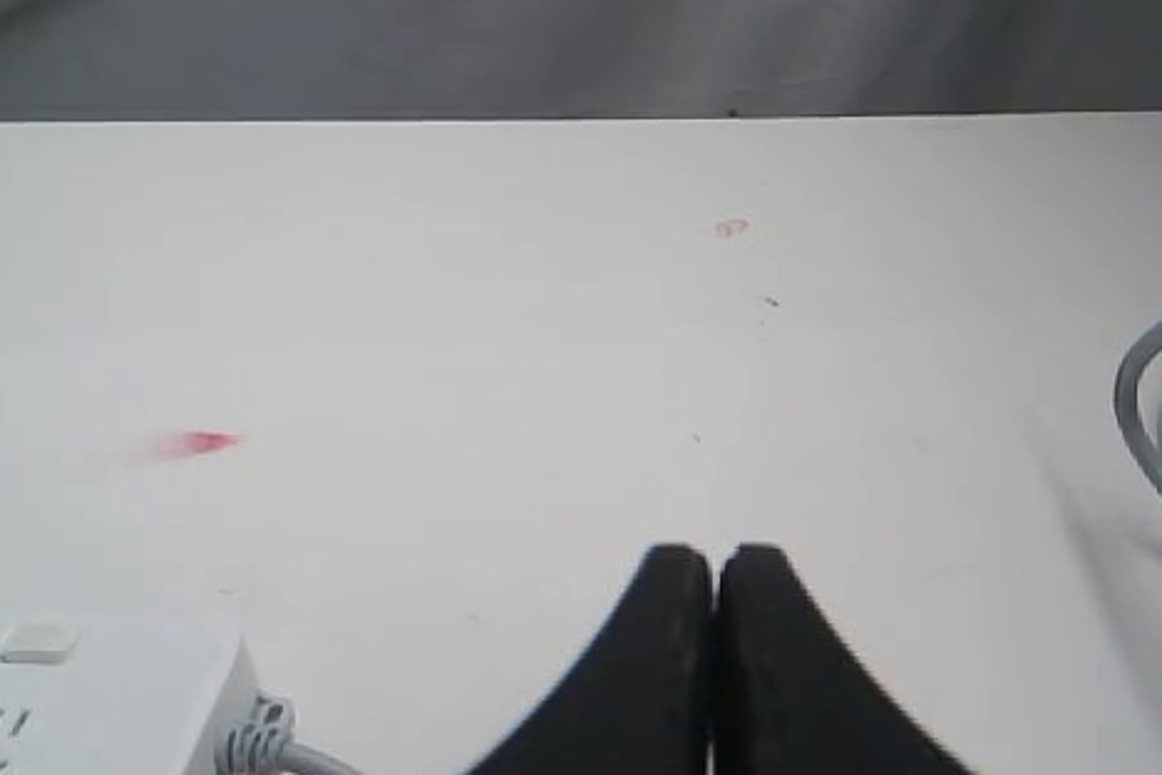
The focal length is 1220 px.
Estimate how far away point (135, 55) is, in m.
0.910
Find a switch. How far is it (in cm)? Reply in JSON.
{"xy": [36, 642], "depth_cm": 31.6}
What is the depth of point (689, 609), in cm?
10.1
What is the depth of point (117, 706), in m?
0.301
